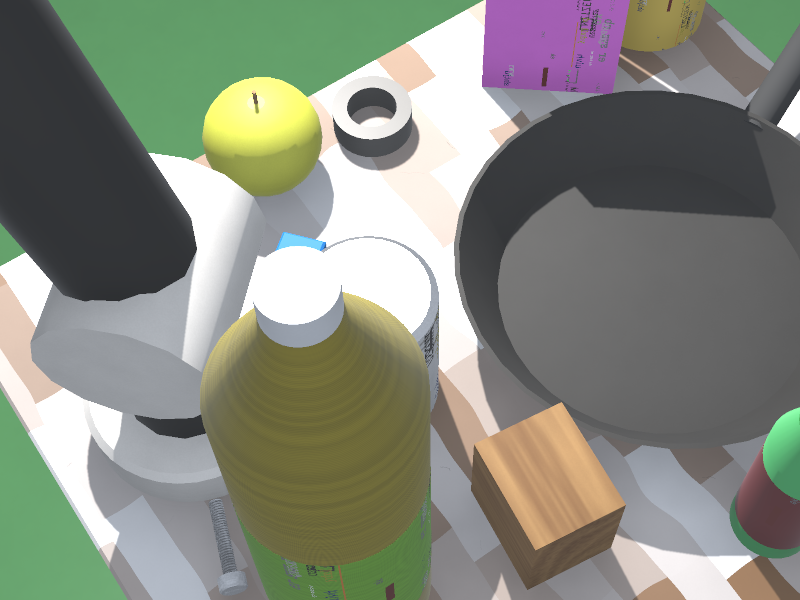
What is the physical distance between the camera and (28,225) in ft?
1.73

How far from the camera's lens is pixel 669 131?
0.81 m

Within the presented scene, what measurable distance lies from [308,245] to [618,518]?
24.5cm

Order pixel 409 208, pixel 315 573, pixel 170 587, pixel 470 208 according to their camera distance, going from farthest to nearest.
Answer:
pixel 409 208, pixel 470 208, pixel 170 587, pixel 315 573

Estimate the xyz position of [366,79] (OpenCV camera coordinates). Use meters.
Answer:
(-0.022, -0.143, 0.841)

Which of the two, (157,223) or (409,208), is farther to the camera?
(409,208)

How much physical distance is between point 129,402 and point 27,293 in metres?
0.19

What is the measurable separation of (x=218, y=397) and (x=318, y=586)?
0.13 meters

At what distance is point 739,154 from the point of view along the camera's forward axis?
2.624 feet

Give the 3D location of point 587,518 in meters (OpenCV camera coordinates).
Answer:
(0.093, 0.108, 0.642)

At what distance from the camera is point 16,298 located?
78.7 cm

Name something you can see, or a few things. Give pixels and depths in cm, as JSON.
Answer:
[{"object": "bolt", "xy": [224, 545], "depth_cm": 69.5}]

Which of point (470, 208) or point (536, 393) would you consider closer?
point (536, 393)

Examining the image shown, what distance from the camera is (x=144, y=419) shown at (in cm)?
69.4

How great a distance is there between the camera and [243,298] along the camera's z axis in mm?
625

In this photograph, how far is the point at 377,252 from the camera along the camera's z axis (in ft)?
2.19

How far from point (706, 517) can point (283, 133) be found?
1.075 ft

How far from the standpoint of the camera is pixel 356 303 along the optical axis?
1.533ft
